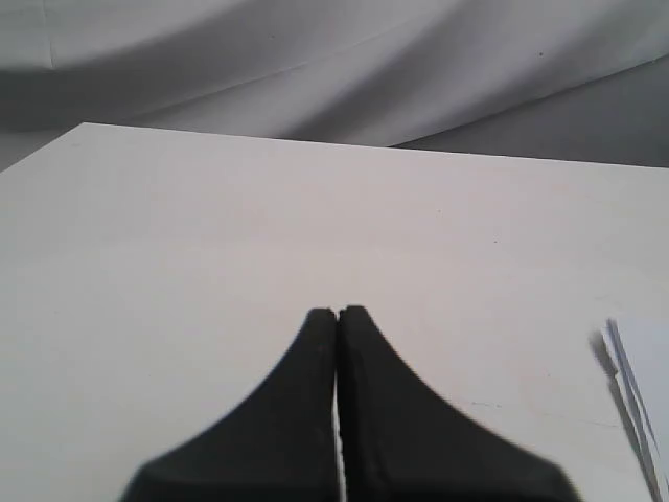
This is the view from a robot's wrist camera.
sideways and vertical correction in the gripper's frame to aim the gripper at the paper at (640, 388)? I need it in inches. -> Right: 7.7 in, down: 5.6 in
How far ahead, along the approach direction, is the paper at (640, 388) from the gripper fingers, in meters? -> 0.175 m
